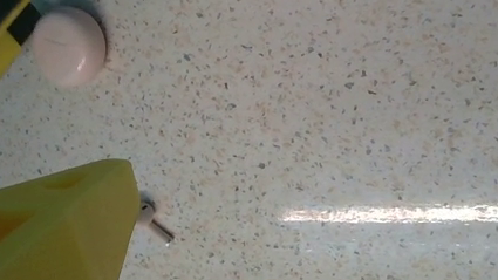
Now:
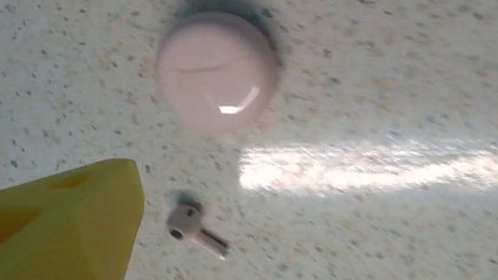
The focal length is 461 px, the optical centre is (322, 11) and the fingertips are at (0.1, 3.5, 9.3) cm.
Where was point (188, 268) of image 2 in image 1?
[148, 255]
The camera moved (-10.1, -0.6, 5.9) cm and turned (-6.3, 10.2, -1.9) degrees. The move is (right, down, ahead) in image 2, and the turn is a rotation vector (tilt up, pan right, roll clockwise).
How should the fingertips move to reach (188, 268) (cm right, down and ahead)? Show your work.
In image 1: (148, 255)
Lens distortion: small
Corrected for the turn = (148, 255) rotated by (6.3, -10.2, 1.9) degrees = (51, 204)
Disparity in x = 51 - 188 = -137 px
Pixels from centre = 51 - 322 = -271 px
Depth = (focal length · move right - pixels from centre · move ahead) / disparity = (461 · (-10.1) - (-271) · 5.9) / (-137) = (-4656.1 - (-1598.9)) / (-137) = -3057.2 / (-137) = 22.3 cm
Right of the camera ≈ -6.6 cm
Down from the camera ≈ 12.6 cm
Offset = (right, down, depth) - fingertips = (-6.6, 12.6, 22.3) - (0.1, 3.5, 9.3) = (-6.7, 9.1, 13.0) cm
Between the fingers? no
